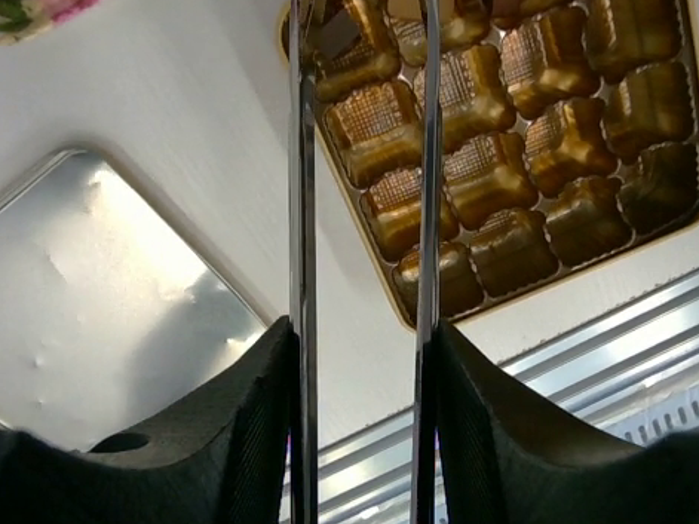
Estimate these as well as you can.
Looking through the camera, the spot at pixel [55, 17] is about 27.7 centimeters away.
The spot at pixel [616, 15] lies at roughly 28.5 centimeters from the camera.
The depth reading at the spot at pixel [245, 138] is 31.9 centimeters.
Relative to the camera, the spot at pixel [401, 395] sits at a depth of 39.4 centimeters.
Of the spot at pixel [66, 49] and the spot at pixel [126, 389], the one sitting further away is the spot at pixel [126, 389].
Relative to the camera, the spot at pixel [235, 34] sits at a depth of 29.8 centimeters.
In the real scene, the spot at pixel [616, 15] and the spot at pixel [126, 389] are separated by 35.5 centimeters, point to point.
